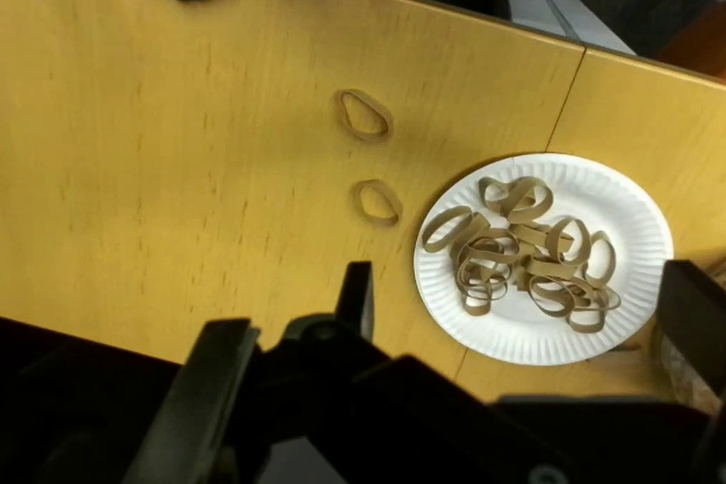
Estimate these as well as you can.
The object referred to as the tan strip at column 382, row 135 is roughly 2 in long.
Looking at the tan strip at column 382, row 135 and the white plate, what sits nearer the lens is the tan strip.
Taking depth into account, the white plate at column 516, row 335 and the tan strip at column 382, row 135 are 10 in apart.
